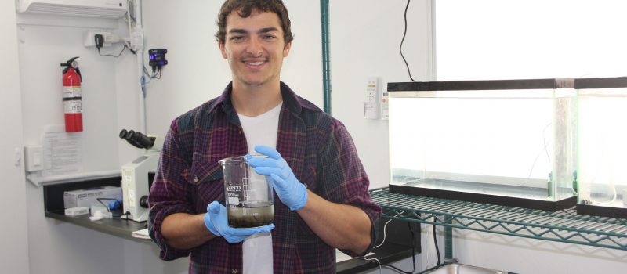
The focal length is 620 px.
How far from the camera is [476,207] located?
1.74 m

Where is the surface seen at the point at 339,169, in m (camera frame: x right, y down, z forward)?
(0.07, 0.08, 1.63)

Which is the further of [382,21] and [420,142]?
[382,21]

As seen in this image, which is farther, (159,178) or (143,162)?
(143,162)

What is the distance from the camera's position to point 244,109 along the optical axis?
1706mm

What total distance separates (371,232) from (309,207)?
251 millimetres

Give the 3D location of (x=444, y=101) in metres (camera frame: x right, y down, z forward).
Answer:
(0.41, -0.11, 1.94)

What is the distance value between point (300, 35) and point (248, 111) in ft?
4.23

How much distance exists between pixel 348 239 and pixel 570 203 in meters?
0.65

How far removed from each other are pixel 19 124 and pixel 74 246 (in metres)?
0.86

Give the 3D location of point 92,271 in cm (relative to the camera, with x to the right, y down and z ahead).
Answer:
(-135, 82, 381)

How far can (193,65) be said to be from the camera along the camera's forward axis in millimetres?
3527

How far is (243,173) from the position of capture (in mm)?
1432

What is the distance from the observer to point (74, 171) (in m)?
3.71

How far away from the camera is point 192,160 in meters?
1.67

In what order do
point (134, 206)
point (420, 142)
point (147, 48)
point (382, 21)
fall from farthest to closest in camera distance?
point (147, 48) → point (134, 206) → point (382, 21) → point (420, 142)

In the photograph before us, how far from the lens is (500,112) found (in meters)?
1.82

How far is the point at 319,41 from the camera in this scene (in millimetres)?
2826

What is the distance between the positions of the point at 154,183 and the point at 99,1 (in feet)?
7.50

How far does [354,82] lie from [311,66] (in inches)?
12.4

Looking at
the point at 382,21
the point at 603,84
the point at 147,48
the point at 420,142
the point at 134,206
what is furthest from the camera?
the point at 147,48

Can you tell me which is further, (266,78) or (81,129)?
(81,129)

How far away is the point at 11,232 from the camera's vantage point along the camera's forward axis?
3211 mm
